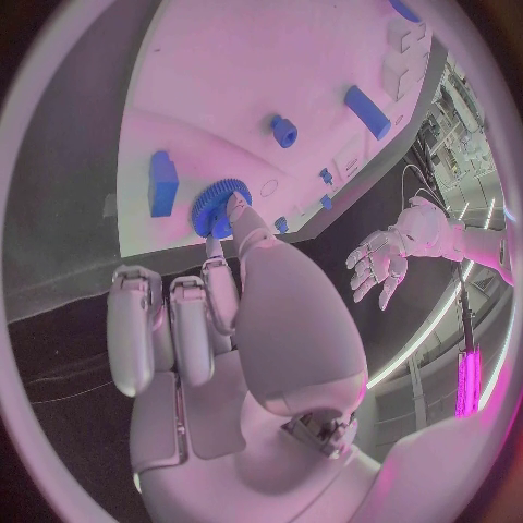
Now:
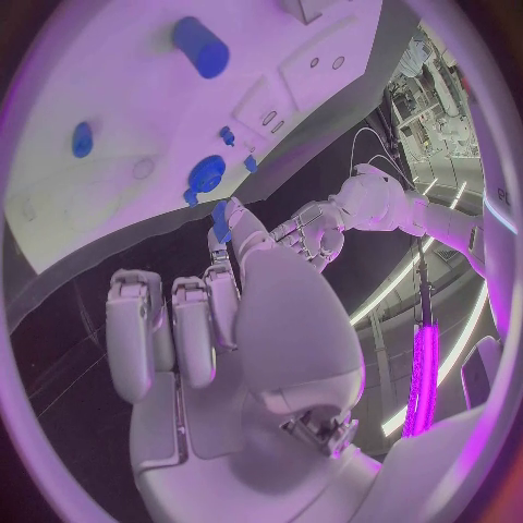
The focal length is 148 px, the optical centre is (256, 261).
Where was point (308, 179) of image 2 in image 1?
[355, 219]
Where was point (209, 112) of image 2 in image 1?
[324, 154]
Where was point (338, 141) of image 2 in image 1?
[380, 181]
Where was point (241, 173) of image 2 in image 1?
[313, 211]
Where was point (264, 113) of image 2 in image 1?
[350, 160]
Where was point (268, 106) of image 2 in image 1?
[354, 155]
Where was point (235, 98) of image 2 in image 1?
[340, 146]
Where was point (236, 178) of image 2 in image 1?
[309, 215]
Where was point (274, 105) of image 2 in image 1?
[358, 154]
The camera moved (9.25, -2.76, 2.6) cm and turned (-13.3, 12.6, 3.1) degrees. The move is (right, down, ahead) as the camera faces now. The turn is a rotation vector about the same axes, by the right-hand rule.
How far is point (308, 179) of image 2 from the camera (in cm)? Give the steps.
In image 1: (355, 219)
Lens distortion: too large to triangulate
Estimated depth ≈ 67.2 cm
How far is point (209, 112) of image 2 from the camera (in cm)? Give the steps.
In image 1: (324, 154)
Lens distortion: too large to triangulate
Estimated depth ≈ 11.4 cm
